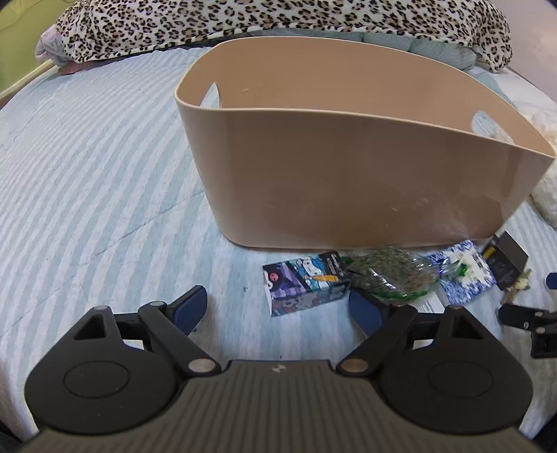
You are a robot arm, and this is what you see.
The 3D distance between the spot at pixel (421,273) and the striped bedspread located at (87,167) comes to 0.341m.
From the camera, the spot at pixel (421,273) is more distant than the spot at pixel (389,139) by 0.043m.
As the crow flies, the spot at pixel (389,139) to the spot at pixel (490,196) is 0.103m.
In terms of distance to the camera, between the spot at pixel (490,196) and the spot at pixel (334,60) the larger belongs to the spot at pixel (334,60).
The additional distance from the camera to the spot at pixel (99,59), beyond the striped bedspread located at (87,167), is 0.260m.
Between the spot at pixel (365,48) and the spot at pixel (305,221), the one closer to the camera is the spot at pixel (305,221).
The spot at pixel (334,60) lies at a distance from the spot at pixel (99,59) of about 0.705m.
